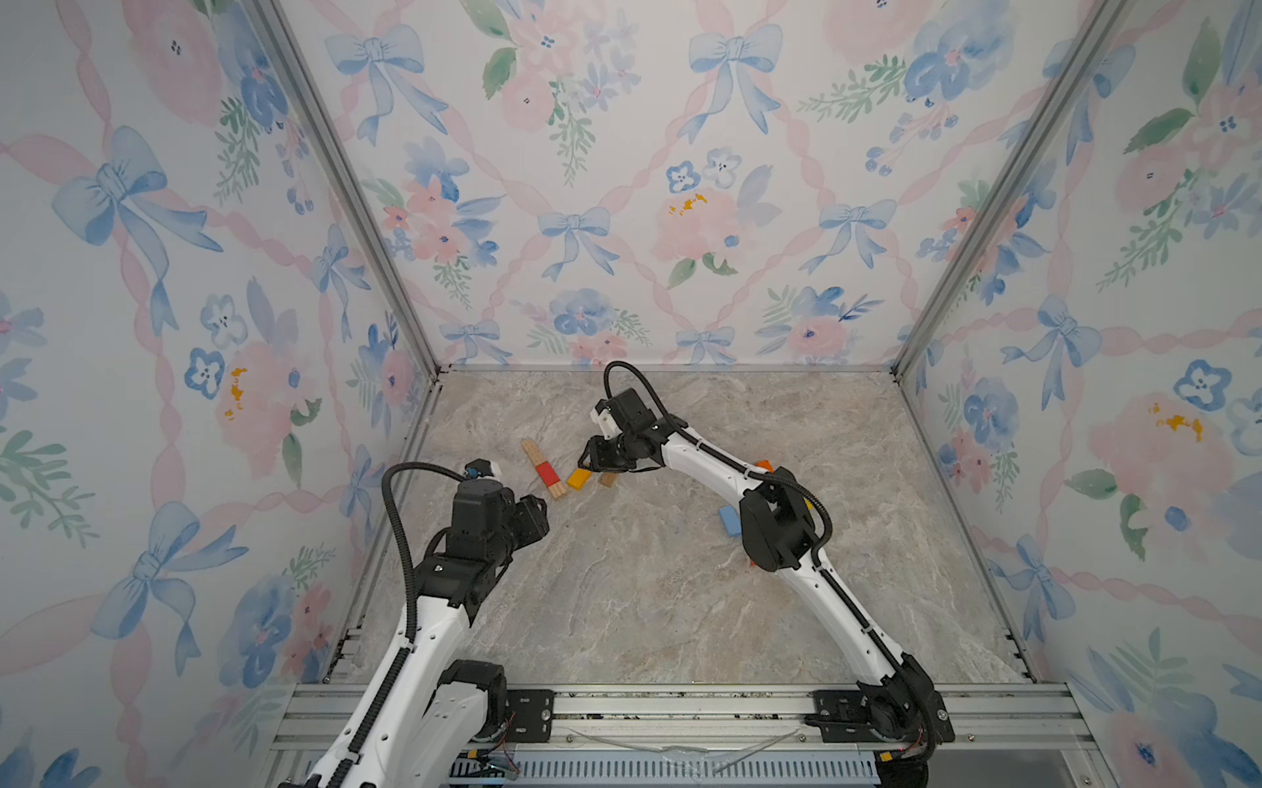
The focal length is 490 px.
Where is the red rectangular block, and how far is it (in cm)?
(546, 471), 104.1 cm
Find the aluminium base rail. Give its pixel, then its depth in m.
(685, 718), 0.770 m
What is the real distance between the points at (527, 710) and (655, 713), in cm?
20.0
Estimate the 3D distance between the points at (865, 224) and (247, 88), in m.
1.04
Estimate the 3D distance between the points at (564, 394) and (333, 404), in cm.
47.8
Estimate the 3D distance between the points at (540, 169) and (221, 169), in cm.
46.9
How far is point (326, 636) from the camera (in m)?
0.86
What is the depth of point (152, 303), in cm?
52.6
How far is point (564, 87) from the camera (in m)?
0.80
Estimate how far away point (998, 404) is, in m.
0.94
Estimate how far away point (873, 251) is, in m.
1.03
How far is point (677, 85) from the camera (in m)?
0.81
